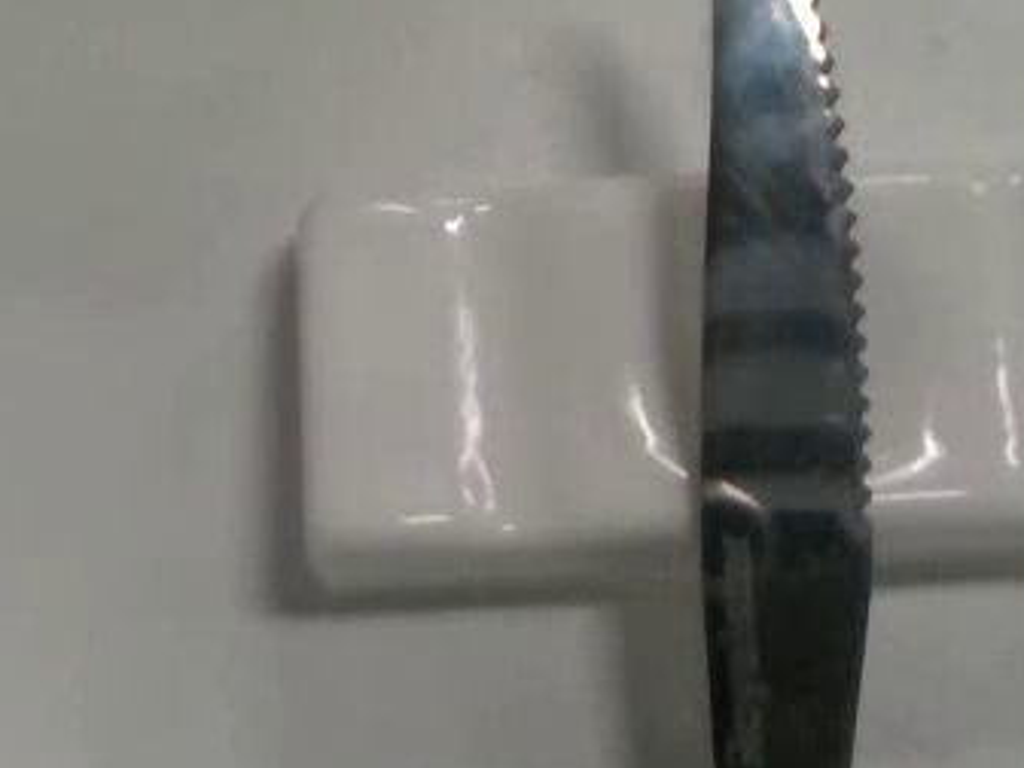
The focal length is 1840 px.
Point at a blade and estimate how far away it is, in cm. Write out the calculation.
Position in the image: (784, 531)
Endpoints: (702, 411), (864, 411)
Apparent size = 864 − 702 = 162 px
Actual size ≈ 1.6 cm
Depth = focal length × actual size / apparent size = 1840 × 1.6 / 162 = 18.2 cm
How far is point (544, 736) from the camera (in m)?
0.208
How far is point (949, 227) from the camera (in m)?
0.201
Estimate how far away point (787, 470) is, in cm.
17.9
